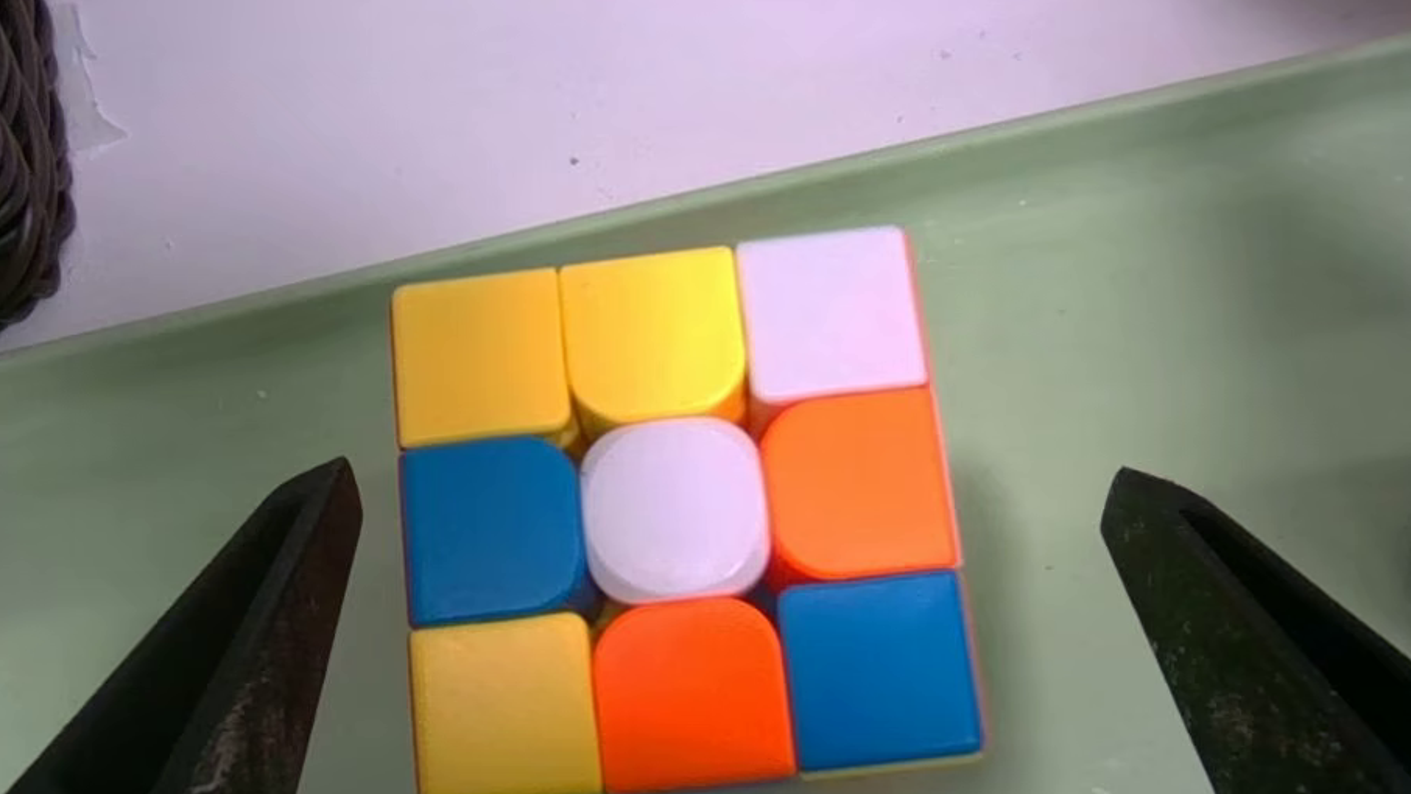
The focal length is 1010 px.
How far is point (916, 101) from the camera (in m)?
0.174
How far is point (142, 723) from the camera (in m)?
0.082
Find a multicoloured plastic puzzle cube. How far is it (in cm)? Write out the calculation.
Location: (687, 604)
Edge pixels: (406, 551), (949, 490)
Apparent span = sqrt((949 - 406)^2 + (551 - 490)^2) = 546 px
True span ≈ 5.5 cm
Distance from the camera = focal length * true span / apparent span = 1010 * 5.5 / 546 = 10.2 cm
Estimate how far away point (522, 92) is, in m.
0.179
